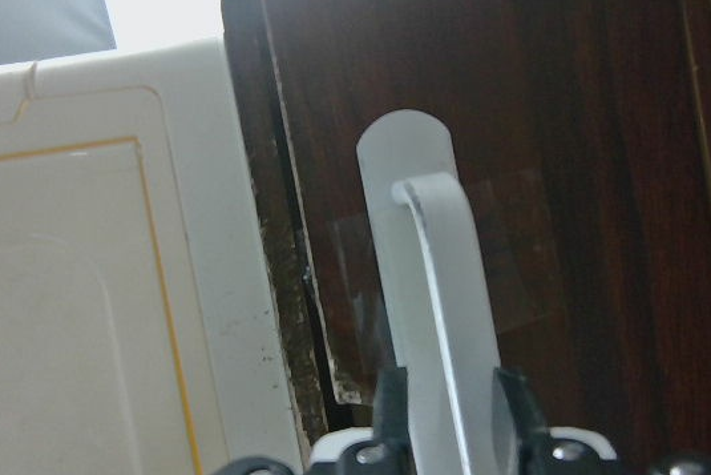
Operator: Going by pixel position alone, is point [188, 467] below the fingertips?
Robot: Yes.
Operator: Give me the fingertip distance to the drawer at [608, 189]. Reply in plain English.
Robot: Approximately 140 millimeters.
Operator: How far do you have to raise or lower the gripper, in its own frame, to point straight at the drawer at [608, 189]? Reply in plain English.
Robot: Move 38 millimeters up.
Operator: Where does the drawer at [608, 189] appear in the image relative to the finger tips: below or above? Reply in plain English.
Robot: The drawer at [608, 189] appears above the finger tips in the image.
